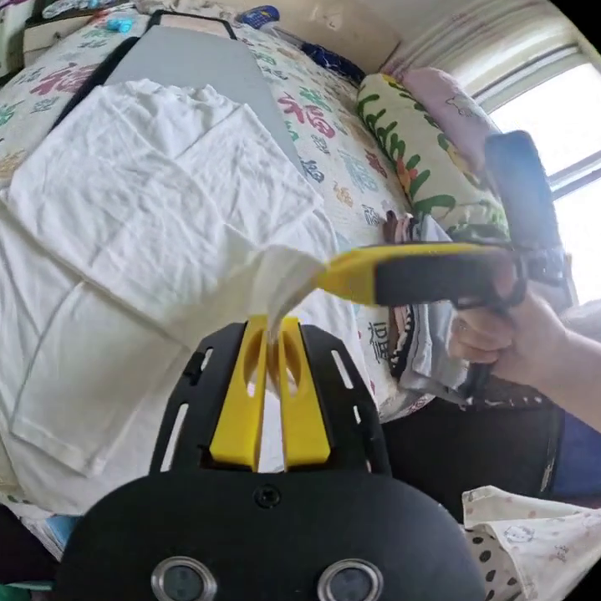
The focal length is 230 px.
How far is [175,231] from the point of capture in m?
0.312

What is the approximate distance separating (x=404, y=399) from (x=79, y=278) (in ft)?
2.487

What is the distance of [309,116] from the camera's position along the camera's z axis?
766 mm

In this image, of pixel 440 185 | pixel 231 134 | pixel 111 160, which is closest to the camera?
pixel 111 160

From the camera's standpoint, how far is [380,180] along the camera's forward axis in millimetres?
920

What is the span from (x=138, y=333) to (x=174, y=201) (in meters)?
0.218

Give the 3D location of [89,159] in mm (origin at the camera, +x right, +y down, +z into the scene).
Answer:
(-362, -260, 262)

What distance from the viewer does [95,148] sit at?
271mm

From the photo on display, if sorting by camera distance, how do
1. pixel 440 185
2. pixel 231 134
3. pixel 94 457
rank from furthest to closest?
pixel 440 185, pixel 231 134, pixel 94 457

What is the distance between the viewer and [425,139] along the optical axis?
0.914 metres

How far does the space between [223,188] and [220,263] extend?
158 millimetres

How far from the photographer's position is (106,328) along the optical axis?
0.235 metres

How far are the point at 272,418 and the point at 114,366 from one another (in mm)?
230

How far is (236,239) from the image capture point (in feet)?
1.204

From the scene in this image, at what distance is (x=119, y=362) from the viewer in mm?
235

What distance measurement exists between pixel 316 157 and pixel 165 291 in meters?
0.628

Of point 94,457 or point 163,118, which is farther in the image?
point 163,118

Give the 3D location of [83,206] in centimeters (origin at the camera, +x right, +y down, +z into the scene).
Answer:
(-33.0, -15.4, 24.6)

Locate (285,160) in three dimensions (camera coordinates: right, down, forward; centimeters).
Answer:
(-3.1, -34.6, 52.4)

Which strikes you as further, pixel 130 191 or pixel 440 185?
pixel 440 185

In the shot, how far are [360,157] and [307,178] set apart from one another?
0.476 meters

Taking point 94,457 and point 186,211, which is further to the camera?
point 186,211

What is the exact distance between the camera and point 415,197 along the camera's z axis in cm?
97.5
